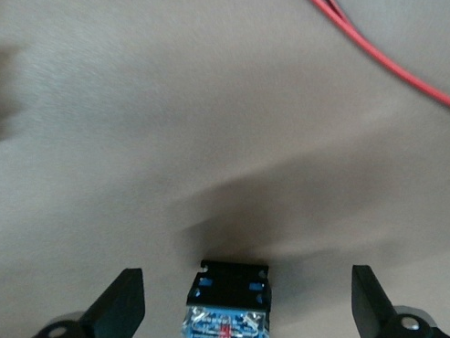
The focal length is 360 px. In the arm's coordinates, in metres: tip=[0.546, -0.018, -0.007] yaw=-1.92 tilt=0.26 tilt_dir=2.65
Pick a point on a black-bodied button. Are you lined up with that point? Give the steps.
Black-bodied button: at (228, 307)
Where the gripper would land: (249, 274)
Offset right in the picture ≈ -0.006 m
Offset up in the picture ≈ 0.002 m
Picture right, in the arm's axes = (cos(yaw), sin(yaw)) = (cos(-1.92), sin(-1.92)) = (-0.342, -0.940)
Picture up, in the arm's axes = (-sin(yaw), cos(yaw)) = (0.940, -0.342)
Move = offset right · picture right + offset up · picture up = -0.006 · (-0.342, -0.940) + 0.002 · (0.940, -0.342) = (0.004, 0.005) m
New position = tip + move = (0.546, -0.018) + (0.004, 0.005) = (0.550, -0.013) m
Length of the move = √(0.004² + 0.005²) = 0.006 m
Lined up (within 0.02 m)? 0.006 < 0.02, so yes
